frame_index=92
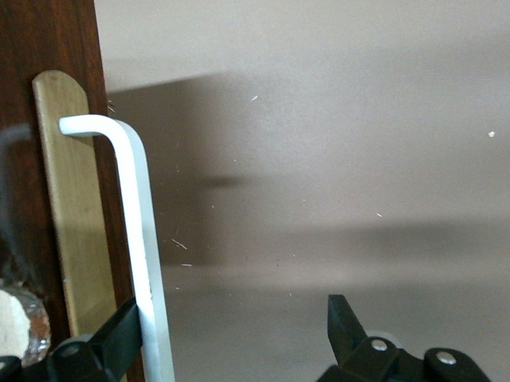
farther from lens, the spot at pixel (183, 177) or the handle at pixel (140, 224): The spot at pixel (183, 177).
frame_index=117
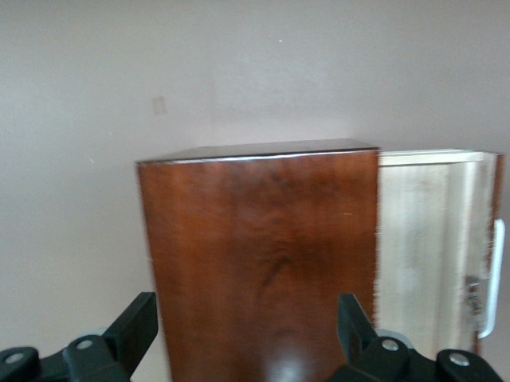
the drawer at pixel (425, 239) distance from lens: 0.407 meters.
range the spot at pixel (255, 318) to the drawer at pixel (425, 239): 0.246 meters.
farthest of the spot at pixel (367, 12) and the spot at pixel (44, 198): The spot at pixel (44, 198).
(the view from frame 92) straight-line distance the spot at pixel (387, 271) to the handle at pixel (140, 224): 0.214 meters.
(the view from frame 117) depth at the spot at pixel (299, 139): 0.514 meters.
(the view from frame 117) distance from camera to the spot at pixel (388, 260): 0.418 meters.
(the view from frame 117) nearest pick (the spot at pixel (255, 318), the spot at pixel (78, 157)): The spot at pixel (255, 318).
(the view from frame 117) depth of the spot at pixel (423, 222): 0.403 meters.
